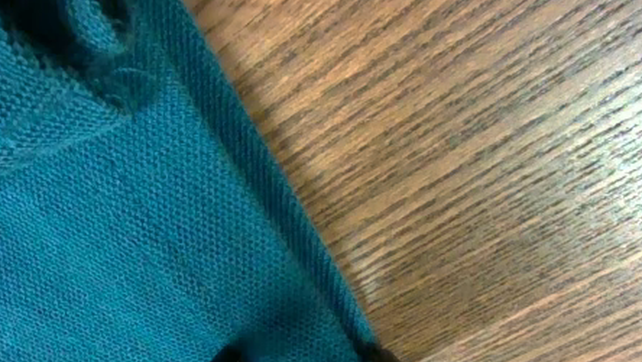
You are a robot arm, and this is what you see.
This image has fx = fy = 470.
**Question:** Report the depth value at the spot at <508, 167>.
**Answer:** The depth of the spot at <508, 167> is 81 mm.

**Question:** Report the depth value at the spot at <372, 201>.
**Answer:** The depth of the spot at <372, 201> is 84 mm.

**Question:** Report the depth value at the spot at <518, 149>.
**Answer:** The depth of the spot at <518, 149> is 80 mm.

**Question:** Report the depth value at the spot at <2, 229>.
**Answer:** The depth of the spot at <2, 229> is 90 mm.

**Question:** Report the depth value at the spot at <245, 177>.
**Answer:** The depth of the spot at <245, 177> is 84 mm.

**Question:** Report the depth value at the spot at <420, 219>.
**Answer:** The depth of the spot at <420, 219> is 85 mm.

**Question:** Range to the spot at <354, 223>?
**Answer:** Relative to the camera, the spot at <354, 223> sits at a depth of 86 mm.

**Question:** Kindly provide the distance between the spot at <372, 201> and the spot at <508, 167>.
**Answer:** As the crow flies, the spot at <372, 201> to the spot at <508, 167> is 24 mm.

